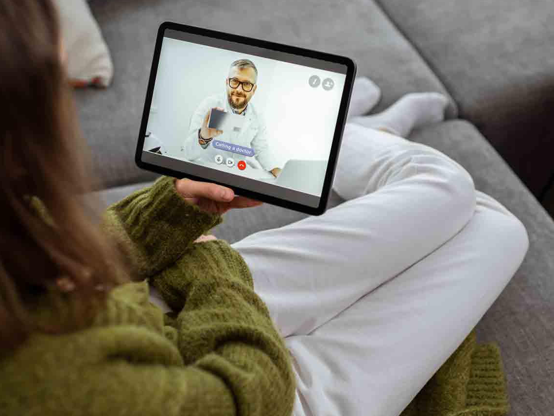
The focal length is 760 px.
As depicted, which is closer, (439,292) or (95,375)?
(95,375)

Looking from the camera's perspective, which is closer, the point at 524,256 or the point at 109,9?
the point at 524,256

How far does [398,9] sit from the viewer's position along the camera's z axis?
6.37ft

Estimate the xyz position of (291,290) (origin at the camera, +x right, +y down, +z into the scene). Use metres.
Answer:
(0.02, 0.12, 1.12)

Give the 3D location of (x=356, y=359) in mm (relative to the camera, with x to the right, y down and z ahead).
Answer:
(109, 206, 1061)

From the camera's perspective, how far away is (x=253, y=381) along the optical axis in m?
0.78

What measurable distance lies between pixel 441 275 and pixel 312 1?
97 cm

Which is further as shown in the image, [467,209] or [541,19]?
[541,19]

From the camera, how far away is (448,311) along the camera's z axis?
3.63 ft

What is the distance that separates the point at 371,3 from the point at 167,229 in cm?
110

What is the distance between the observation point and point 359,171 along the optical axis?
1.34 meters

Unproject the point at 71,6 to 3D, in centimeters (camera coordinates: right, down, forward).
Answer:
(-43, -42, 156)

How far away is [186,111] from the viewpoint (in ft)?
3.61

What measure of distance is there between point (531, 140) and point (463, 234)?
2.16 ft

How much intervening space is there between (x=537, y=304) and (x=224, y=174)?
1.80 ft

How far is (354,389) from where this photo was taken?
1.03m

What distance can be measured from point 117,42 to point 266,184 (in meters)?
0.82

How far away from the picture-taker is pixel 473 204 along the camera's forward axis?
1244 millimetres

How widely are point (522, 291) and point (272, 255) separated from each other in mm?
423

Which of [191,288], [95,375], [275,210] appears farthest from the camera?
[275,210]

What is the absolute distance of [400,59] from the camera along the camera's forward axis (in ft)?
5.68

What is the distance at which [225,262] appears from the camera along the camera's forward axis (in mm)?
1016

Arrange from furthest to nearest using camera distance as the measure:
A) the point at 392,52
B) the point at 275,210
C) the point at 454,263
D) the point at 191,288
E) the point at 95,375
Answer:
the point at 392,52 > the point at 275,210 > the point at 454,263 > the point at 191,288 > the point at 95,375
